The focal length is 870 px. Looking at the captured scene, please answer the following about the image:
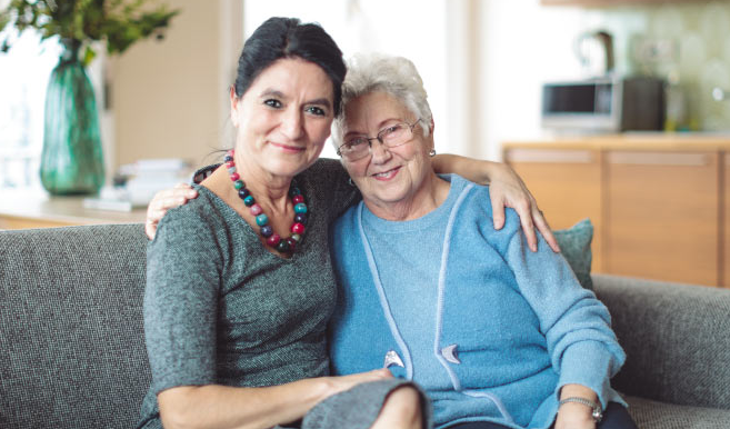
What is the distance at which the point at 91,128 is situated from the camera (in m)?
2.72

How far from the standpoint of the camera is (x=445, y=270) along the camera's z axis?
1669mm

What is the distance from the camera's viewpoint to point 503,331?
1.63 metres

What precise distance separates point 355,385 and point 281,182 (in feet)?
1.49

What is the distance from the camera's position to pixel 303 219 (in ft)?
5.28

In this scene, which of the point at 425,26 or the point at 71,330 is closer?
the point at 71,330

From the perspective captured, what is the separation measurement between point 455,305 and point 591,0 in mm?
3341

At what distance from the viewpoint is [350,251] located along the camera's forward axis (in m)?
1.76

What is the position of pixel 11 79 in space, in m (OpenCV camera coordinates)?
(-1.36, -0.52, 3.43)

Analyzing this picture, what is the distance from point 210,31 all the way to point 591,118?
195 centimetres

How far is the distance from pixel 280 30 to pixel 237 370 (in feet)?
1.88

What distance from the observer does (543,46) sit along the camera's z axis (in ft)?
16.8

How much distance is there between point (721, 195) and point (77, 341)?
314cm

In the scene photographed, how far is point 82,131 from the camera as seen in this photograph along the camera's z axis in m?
2.70

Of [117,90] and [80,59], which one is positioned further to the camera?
[117,90]

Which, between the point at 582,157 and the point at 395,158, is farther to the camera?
the point at 582,157

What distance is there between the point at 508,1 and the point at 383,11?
2.78ft

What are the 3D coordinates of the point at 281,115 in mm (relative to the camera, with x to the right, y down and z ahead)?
(-141, -168, 1492)

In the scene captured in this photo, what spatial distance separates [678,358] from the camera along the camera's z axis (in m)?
1.93

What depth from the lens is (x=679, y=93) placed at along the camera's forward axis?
4508 mm

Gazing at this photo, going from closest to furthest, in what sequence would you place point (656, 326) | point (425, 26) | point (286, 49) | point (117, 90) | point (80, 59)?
1. point (286, 49)
2. point (656, 326)
3. point (80, 59)
4. point (117, 90)
5. point (425, 26)

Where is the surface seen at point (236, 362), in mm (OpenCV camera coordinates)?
(-214, 247, 1457)

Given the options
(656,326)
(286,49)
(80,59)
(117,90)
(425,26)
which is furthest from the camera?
(425,26)
